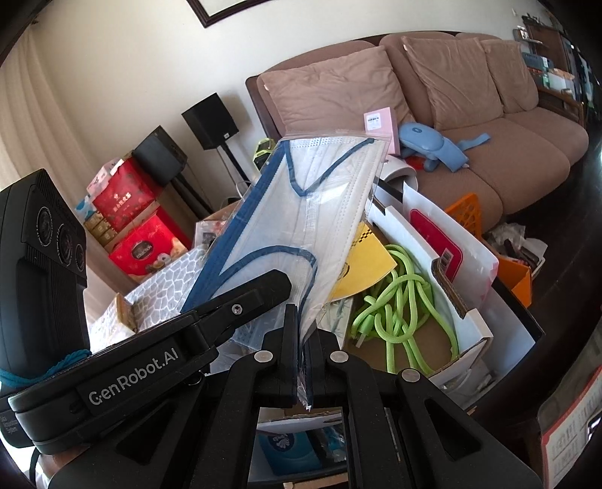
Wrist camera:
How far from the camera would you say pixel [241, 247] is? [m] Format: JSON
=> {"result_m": 0.138}
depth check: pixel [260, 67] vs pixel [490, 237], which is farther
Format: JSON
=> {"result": "pixel [260, 67]"}
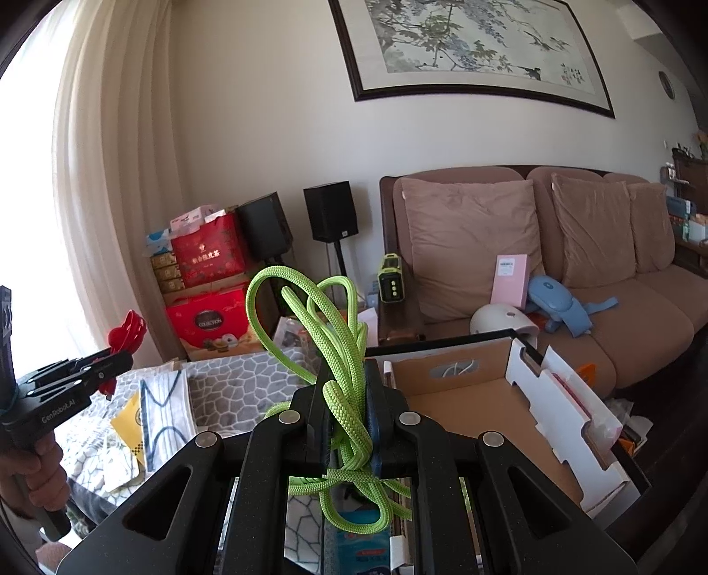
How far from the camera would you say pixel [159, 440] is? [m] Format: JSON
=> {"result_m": 0.287}
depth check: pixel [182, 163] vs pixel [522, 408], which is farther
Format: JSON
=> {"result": "pixel [182, 163]"}
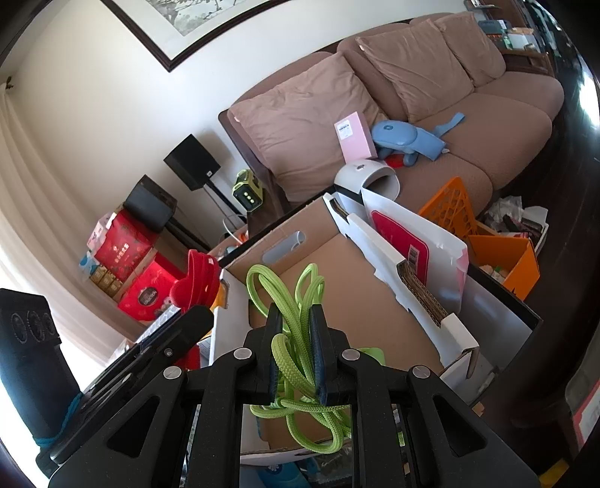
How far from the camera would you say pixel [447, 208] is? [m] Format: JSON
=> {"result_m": 0.466}
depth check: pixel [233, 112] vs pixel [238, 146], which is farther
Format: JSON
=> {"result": "pixel [238, 146]"}
